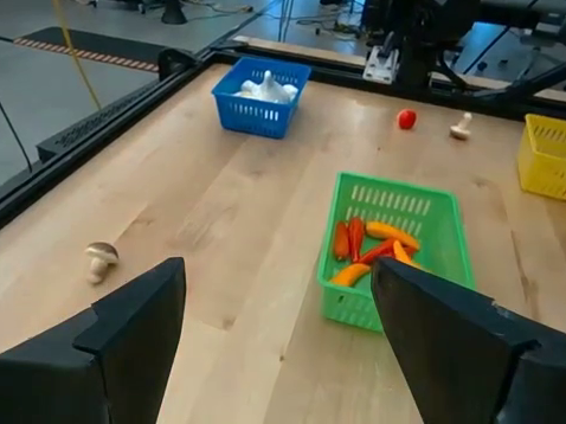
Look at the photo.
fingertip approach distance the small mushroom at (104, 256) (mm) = 202
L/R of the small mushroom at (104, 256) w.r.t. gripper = left
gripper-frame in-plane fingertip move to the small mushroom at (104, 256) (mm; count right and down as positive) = (-131, 92)
